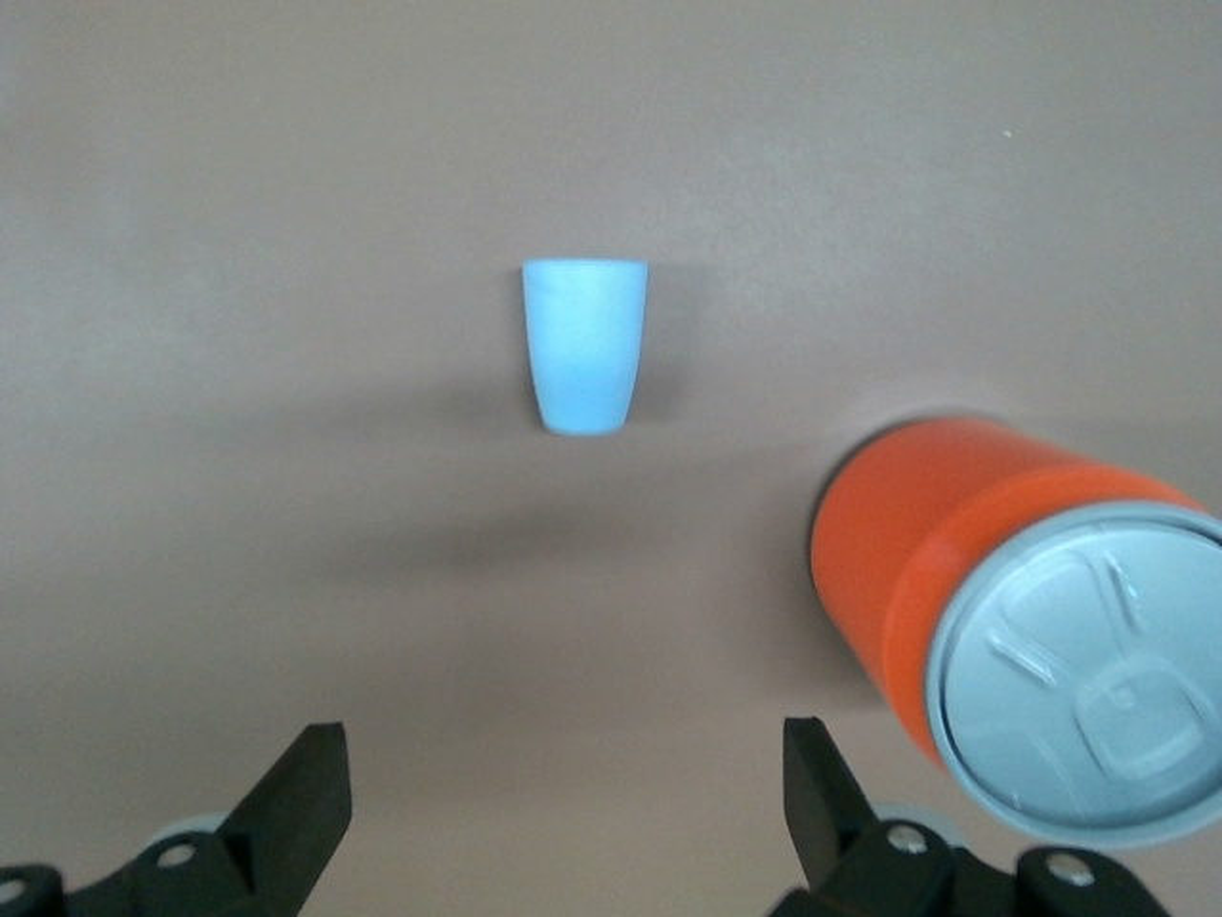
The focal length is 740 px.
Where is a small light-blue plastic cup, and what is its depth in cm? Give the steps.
Pixel: (583, 300)
Edge pixels: (586, 258), (586, 434)
Size in the image = 434 − 258 = 176 px
Real size ≈ 10.9 cm
Distance from the camera = focal length × real size ÷ size in the image = 740 × 10.9 ÷ 176 = 45.8 cm
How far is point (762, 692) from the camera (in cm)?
55.5
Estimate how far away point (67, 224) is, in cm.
50.2
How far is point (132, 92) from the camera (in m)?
0.484
